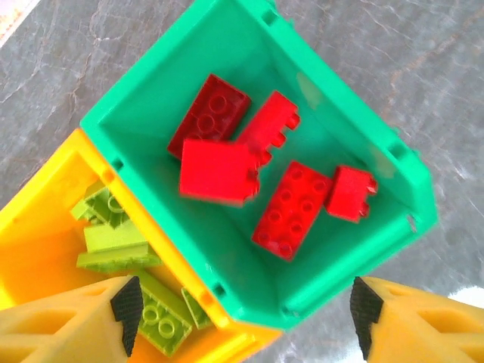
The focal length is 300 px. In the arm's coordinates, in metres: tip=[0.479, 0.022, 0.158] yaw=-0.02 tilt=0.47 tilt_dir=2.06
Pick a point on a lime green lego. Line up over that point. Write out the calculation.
Lime green lego: pixel (165, 325)
Going straight down, the gripper lands at: (286, 223)
Error right in the image ≈ -0.093 m
Error up in the image ≈ -0.084 m
Image right, in the arm's axes = (cos(yaw), sin(yaw)) = (cos(-0.02), sin(-0.02)) = (1.000, -0.020)
Image up, in the arm's axes = (-sin(yaw), cos(yaw)) = (0.020, 1.000)
Move = error right × image right + error up × image up = -0.093 × (1.000, -0.020) + (-0.084) × (0.020, 1.000) = (-0.095, -0.082) m
Goal = tip + move = (0.479, 0.022) + (-0.095, -0.082) = (0.384, -0.060) m
Distance to move = √((-0.095)² + (-0.082)²) = 0.125 m
Lined up before moving (within 0.02 m)? 0.125 ≥ 0.02, so no
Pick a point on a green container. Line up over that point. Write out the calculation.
Green container: pixel (239, 41)
Going straight down, the gripper lands at: (286, 223)
Error right in the image ≈ -0.026 m
Error up in the image ≈ 0.115 m
Image right, in the arm's axes = (cos(yaw), sin(yaw)) = (cos(-0.02), sin(-0.02)) = (1.000, -0.020)
Image up, in the arm's axes = (-sin(yaw), cos(yaw)) = (0.020, 1.000)
Move = error right × image right + error up × image up = -0.026 × (1.000, -0.020) + 0.115 × (0.020, 1.000) = (-0.024, 0.116) m
Goal = tip + move = (0.479, 0.022) + (-0.024, 0.116) = (0.455, 0.138) m
Distance to move = √((-0.024)² + 0.116²) = 0.118 m
Lined up before moving (within 0.02 m)? 0.118 ≥ 0.02, so no
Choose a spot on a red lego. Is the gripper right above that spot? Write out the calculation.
Red lego: pixel (219, 107)
Going straight down, the gripper lands at: (286, 223)
Error right in the image ≈ -0.047 m
Error up in the image ≈ 0.080 m
Image right, in the arm's axes = (cos(yaw), sin(yaw)) = (cos(-0.02), sin(-0.02)) = (1.000, -0.020)
Image up, in the arm's axes = (-sin(yaw), cos(yaw)) = (0.020, 1.000)
Move = error right × image right + error up × image up = -0.047 × (1.000, -0.020) + 0.080 × (0.020, 1.000) = (-0.045, 0.081) m
Goal = tip + move = (0.479, 0.022) + (-0.045, 0.081) = (0.434, 0.103) m
Distance to move = √((-0.045)² + 0.081²) = 0.093 m
Lined up (within 0.02 m)? 0.093 ≥ 0.02, so no
